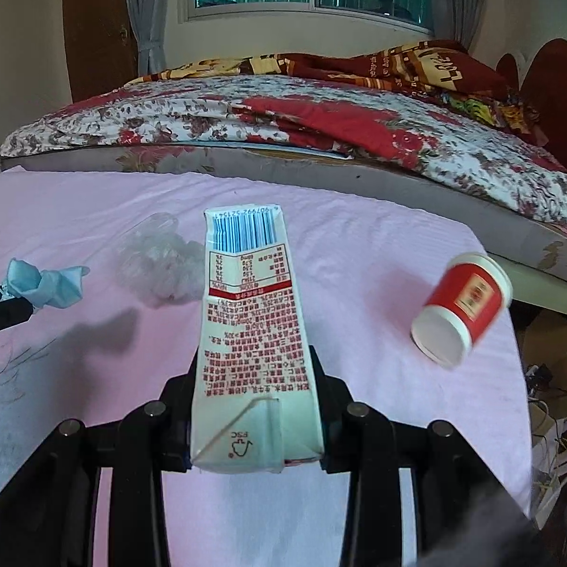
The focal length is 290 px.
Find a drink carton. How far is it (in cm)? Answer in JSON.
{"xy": [251, 331], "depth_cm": 9.4}
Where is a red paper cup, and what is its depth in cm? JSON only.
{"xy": [464, 307], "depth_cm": 16.8}
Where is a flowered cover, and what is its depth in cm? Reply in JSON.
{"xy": [298, 127], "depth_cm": 40.3}
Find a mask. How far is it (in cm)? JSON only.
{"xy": [48, 283], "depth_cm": 14.9}
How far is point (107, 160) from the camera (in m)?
0.518
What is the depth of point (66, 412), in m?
0.173
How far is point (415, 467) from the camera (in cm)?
6.2
